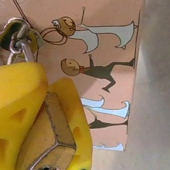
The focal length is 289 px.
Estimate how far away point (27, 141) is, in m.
0.096
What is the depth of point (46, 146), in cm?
8.8
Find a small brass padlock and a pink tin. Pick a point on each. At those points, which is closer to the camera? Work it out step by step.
Small brass padlock: at (50, 143), depth ≈ 8.8 cm
Pink tin: at (79, 14), depth ≈ 11.8 cm
Comparison: 8.8 < 11.8
Closer to the camera: small brass padlock
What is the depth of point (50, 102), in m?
0.096
